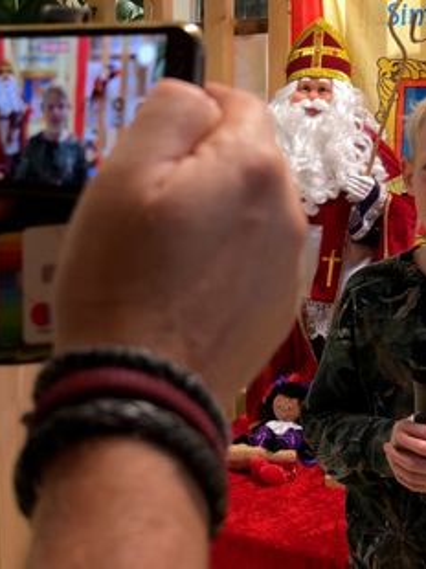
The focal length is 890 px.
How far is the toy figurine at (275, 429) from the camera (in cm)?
246.9
